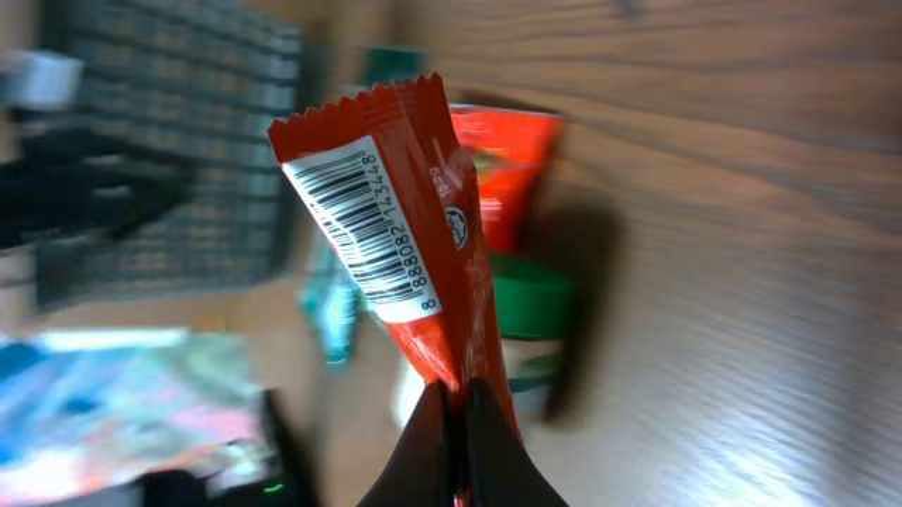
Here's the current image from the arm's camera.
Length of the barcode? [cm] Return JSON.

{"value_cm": 3.3}

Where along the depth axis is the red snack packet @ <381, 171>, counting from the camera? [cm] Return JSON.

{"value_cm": 7.7}

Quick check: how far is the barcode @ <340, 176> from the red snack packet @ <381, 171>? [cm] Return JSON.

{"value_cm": 0.7}

